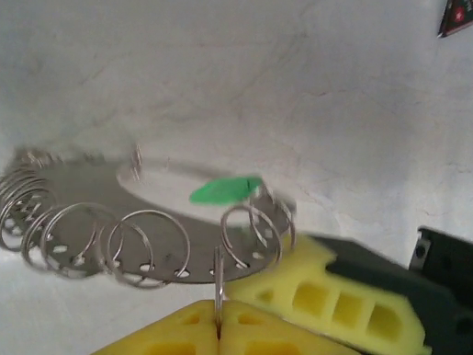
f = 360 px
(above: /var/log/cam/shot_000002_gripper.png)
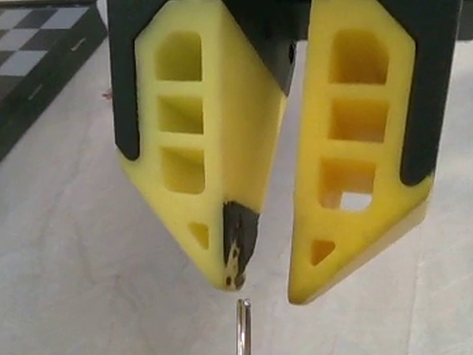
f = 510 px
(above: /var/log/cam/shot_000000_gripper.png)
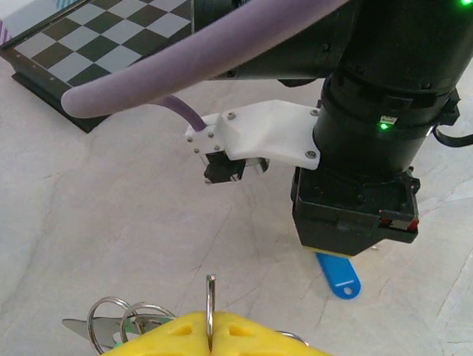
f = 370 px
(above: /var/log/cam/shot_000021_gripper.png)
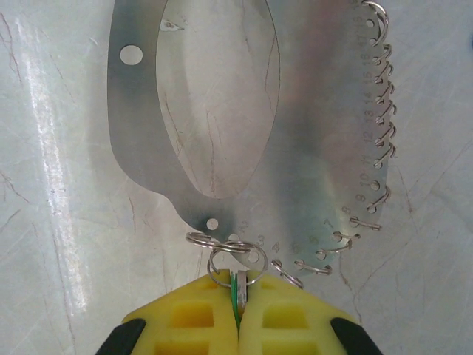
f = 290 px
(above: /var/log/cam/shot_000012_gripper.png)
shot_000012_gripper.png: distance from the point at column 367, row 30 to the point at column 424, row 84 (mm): 47
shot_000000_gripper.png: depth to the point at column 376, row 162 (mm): 95
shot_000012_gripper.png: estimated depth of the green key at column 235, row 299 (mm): 72
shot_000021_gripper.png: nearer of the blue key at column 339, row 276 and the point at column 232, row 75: point at column 232, row 75
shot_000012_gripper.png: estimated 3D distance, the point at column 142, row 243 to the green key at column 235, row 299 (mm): 83
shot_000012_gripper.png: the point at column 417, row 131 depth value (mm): 159
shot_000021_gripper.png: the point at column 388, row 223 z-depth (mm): 200
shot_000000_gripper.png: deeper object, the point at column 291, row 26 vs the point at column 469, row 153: point at column 469, row 153
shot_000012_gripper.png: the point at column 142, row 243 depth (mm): 142
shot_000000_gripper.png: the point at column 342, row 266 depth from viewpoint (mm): 101
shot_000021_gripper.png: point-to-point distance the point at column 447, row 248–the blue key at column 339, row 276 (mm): 90
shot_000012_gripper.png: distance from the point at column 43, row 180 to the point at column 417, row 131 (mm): 193
